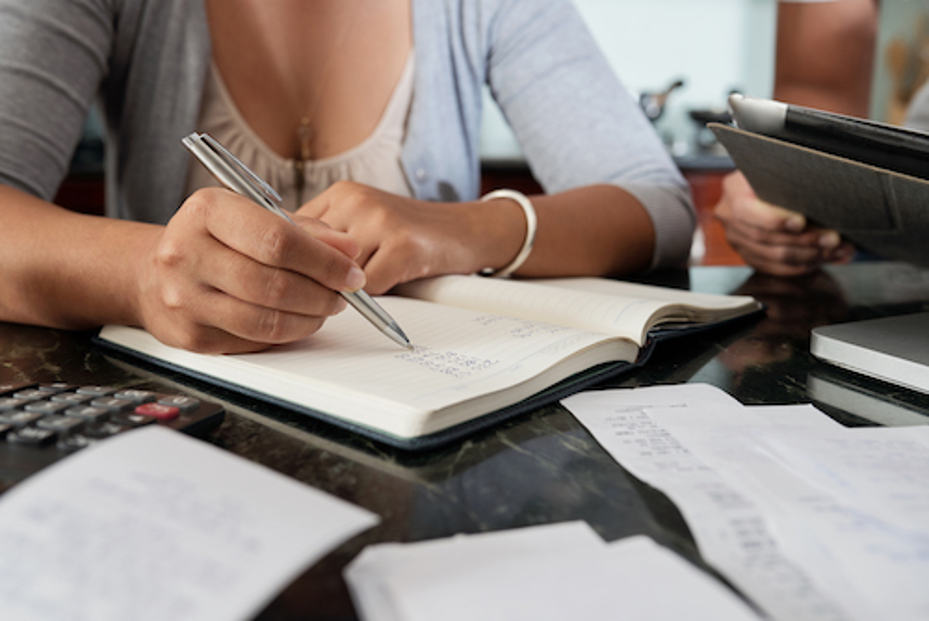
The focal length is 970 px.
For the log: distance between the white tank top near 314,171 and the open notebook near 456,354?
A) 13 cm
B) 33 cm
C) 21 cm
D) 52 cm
B
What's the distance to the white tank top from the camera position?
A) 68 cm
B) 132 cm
A
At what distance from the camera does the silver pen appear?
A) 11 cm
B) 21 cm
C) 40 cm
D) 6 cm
C
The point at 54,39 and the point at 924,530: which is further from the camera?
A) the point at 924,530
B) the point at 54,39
B
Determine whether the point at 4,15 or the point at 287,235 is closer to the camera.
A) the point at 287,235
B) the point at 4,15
A
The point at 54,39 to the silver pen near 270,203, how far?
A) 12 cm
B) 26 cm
B
